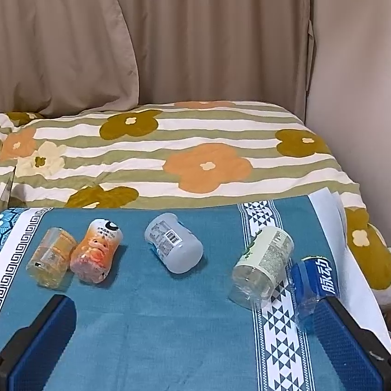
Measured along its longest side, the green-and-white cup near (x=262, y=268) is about 12.3 cm.
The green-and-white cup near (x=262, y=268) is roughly 6.6 cm across.
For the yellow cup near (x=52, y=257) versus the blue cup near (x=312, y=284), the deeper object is the yellow cup.
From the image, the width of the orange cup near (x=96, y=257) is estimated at 5.5 cm.
